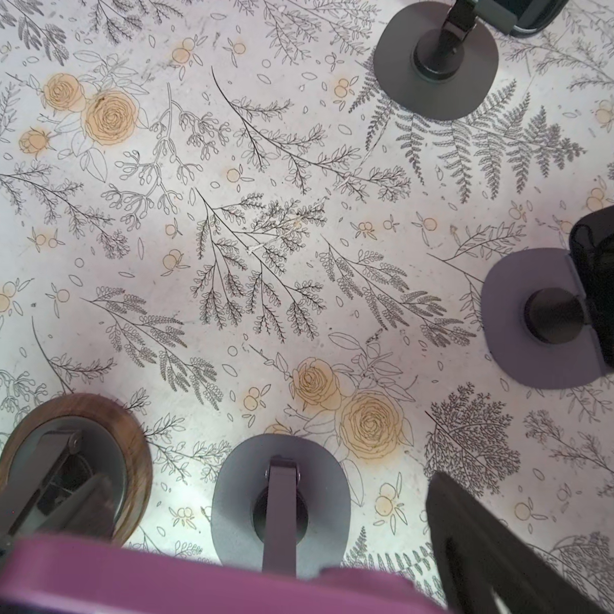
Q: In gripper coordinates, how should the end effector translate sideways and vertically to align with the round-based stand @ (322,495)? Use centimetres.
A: right 3.1 / down 10.4
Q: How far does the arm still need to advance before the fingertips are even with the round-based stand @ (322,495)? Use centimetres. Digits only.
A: 7.5
